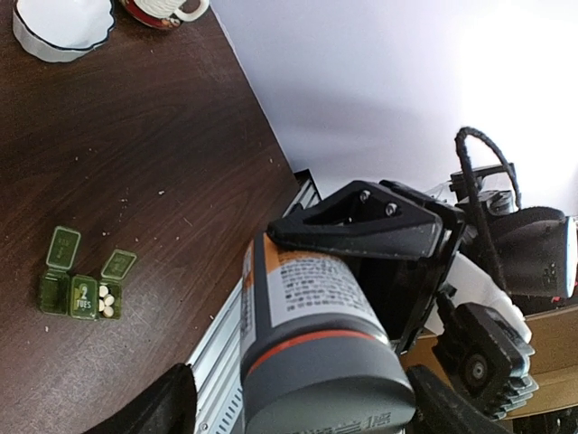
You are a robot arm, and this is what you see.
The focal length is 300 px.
Question: Compute the norm of the vector from the surface at x=110, y=386 to the surface at x=417, y=47. (in cm)
Answer: 76.5

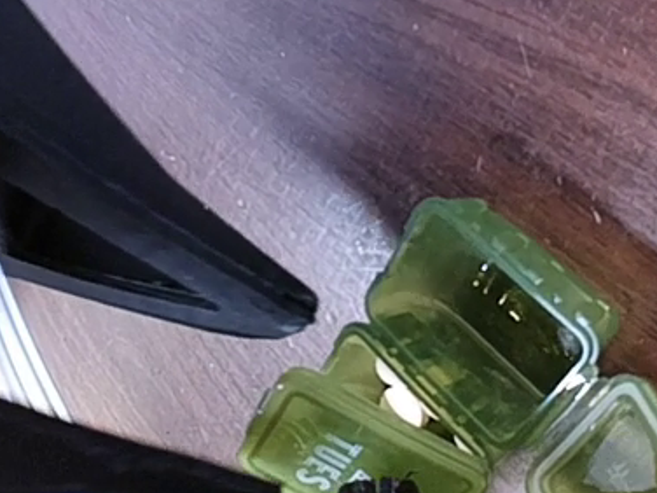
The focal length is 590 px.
Question: Compute the norm of the vector from the surface at x=408, y=154 to the surface at x=175, y=373. (in cm)
Answer: 11.7

